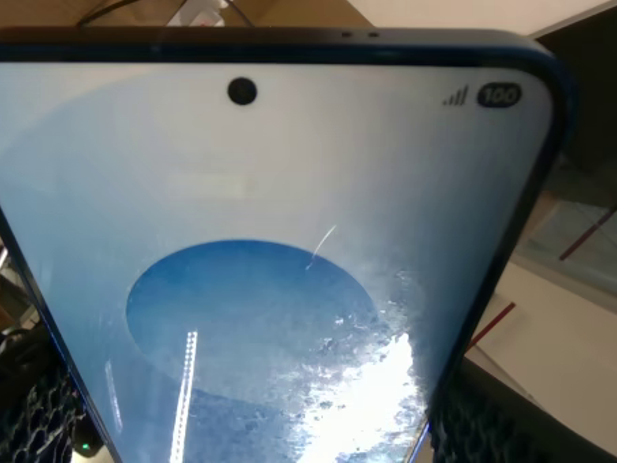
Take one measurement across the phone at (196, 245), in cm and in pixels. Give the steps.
Actual size ≈ 7.3 cm
Edges: (6, 245), (512, 245)
Apparent size = 512 - 6 = 506 px
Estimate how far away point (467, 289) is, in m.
0.066
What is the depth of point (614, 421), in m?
2.137
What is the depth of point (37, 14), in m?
0.333
